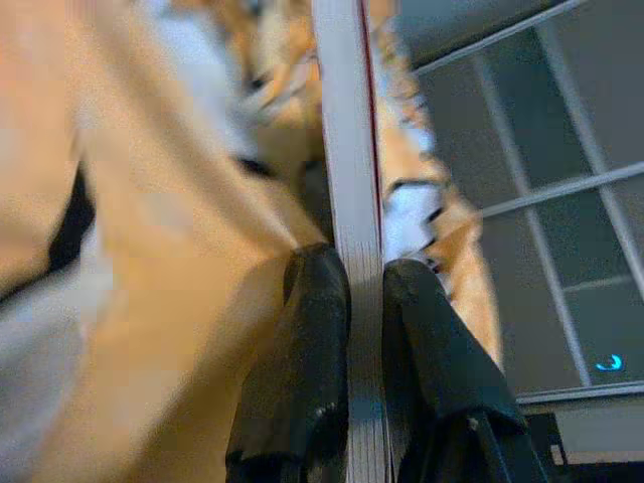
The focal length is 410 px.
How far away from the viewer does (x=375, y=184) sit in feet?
0.317

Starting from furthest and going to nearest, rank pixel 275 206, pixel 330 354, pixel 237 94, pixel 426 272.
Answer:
1. pixel 237 94
2. pixel 275 206
3. pixel 426 272
4. pixel 330 354

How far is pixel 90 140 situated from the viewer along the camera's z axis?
0.086 metres

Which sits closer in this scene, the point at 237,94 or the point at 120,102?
the point at 120,102

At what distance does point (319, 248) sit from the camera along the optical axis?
95 mm

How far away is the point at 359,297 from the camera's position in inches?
3.60

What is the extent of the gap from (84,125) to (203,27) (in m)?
0.072

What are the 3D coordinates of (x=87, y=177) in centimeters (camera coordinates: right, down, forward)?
(-4.9, -1.3, 8.4)

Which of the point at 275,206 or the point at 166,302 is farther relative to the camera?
the point at 275,206

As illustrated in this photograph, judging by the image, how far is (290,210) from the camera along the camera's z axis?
0.372ft

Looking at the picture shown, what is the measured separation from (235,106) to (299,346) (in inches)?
3.65

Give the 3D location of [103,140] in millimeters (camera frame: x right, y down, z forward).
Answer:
(-48, -22, 88)

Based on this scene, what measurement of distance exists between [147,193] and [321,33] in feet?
0.174

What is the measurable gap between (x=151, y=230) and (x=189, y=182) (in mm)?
16

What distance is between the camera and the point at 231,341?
0.091 meters

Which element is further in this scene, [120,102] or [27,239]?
[120,102]

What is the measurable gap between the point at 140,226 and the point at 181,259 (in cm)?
1.1

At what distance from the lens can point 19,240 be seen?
0.072 metres

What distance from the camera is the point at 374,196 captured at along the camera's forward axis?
0.097 meters

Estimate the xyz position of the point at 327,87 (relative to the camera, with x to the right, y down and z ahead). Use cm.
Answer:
(0.0, -3.6, 9.5)

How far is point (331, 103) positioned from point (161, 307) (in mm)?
59

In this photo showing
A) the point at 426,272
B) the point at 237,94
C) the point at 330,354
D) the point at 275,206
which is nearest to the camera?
the point at 330,354

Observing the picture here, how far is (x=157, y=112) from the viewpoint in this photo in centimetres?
9.8
